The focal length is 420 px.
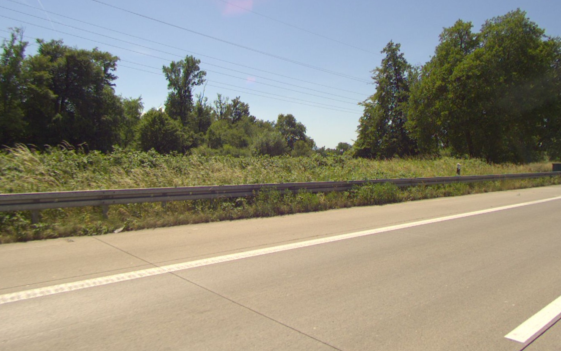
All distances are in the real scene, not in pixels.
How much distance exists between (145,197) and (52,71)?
80494 mm

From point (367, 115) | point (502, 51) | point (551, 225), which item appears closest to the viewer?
point (551, 225)

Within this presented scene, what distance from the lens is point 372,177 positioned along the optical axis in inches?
582

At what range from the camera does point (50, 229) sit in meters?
7.45

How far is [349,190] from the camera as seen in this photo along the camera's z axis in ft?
44.4

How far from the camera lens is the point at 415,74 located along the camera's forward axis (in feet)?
151

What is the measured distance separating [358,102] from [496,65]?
24.3 meters

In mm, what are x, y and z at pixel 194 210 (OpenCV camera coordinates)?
(-2041, 790, 9976)

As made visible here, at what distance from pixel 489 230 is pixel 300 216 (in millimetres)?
4068

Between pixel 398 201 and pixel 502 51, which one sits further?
pixel 502 51

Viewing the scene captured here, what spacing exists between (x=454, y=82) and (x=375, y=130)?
14.8 m

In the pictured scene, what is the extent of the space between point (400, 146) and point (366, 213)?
132ft

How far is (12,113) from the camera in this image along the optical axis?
65649 mm

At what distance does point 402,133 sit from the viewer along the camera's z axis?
48035mm

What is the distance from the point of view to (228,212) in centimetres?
1012

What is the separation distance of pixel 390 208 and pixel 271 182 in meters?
3.54

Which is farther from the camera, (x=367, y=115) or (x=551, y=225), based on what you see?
(x=367, y=115)

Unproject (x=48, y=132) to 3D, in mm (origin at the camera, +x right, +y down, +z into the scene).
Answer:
(-41765, -7465, 73560)

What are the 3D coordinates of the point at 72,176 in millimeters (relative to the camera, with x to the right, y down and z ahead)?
(-5548, 26, 10973)

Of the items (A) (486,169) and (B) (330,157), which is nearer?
(B) (330,157)

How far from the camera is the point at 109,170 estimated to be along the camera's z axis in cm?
1134

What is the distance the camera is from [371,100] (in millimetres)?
56358

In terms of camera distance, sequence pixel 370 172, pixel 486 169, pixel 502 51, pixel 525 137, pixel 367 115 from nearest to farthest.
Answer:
pixel 370 172
pixel 486 169
pixel 502 51
pixel 525 137
pixel 367 115
